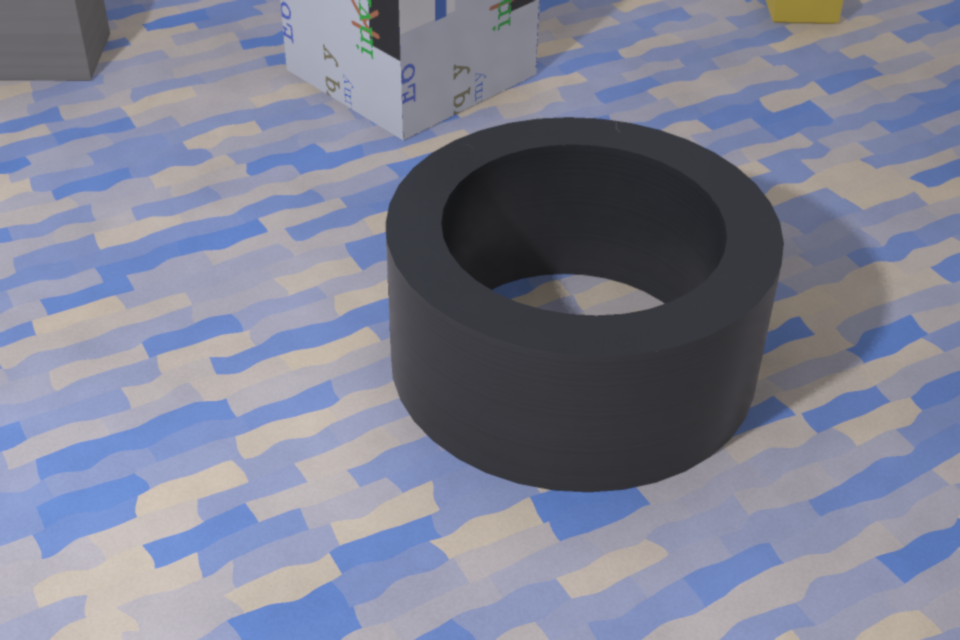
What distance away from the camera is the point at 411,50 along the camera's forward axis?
0.444m

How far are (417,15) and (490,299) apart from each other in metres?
0.152

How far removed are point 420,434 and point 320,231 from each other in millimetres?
98

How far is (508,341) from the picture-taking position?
0.312m

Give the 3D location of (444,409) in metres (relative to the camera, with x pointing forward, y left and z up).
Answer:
(0.341, 0.009, -0.023)

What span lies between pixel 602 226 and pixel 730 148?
0.093 m

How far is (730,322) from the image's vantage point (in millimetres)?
319

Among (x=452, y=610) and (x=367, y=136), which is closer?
(x=452, y=610)

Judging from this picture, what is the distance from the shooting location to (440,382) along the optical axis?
0.336 m

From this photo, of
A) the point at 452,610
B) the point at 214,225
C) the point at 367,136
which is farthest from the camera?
the point at 367,136

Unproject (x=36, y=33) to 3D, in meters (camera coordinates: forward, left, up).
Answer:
(0.479, 0.163, 0.105)

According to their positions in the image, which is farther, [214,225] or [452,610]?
[214,225]

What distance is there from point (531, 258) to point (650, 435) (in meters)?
0.091

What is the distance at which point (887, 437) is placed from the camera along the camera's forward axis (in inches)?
14.05

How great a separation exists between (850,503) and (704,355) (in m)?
0.060

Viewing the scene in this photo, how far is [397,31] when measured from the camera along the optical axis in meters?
0.437

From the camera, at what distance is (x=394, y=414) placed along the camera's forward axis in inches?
14.21

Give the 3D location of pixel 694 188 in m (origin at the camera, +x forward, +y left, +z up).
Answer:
(0.366, -0.060, 0.037)

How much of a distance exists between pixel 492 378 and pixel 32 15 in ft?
0.845

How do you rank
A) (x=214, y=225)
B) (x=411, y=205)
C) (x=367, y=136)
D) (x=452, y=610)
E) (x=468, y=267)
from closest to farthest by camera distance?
(x=452, y=610), (x=411, y=205), (x=468, y=267), (x=214, y=225), (x=367, y=136)

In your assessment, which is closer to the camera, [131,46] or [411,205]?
[411,205]

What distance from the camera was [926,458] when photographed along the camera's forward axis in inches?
13.82

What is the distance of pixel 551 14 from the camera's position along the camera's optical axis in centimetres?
53.9
